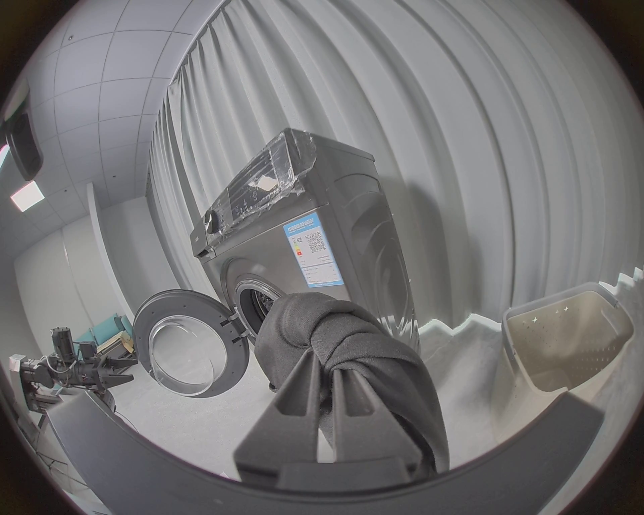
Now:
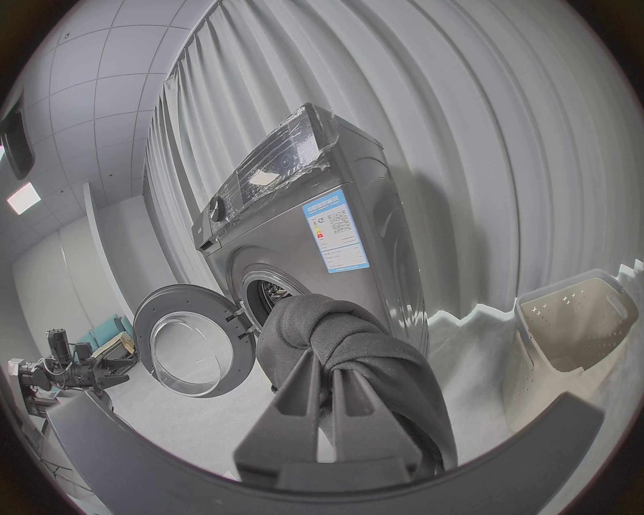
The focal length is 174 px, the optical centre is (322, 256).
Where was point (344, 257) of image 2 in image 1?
[321, 274]
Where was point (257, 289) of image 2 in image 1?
[250, 296]
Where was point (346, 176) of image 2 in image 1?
[322, 199]
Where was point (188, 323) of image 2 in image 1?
[184, 326]
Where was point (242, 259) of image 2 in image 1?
[234, 269]
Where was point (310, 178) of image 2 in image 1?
[288, 201]
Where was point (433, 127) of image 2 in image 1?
[426, 138]
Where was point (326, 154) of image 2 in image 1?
[301, 180]
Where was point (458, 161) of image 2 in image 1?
[452, 171]
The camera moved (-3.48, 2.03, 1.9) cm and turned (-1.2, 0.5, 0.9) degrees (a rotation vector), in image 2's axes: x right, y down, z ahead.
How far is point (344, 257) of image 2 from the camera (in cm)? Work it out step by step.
Same point in image 1: (321, 274)
Lens distortion: small
Without the rotation = (321, 274) rotated by (1.2, -0.5, -0.9) degrees = (320, 270)
Disparity in x = 320 - 344 = -24 px
Pixels from centre = 320 - 322 = -2 px
Depth = (focal length * move right - pixels from centre * move ahead) / disparity = (174 * (-3.48) - (-2) * 1.9) / (-24) = (-605.52 - (-3.8)) / (-24) = -601.72 / (-24) = 25.1 cm
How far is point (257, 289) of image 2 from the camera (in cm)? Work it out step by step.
Same point in image 1: (250, 296)
Lens distortion: small
Without the rotation = (250, 296) rotated by (1.2, -0.5, -0.9) degrees = (249, 293)
Disparity in x = 249 - 257 = -8 px, too small to triangulate
Estimated depth ~ 53.4 cm
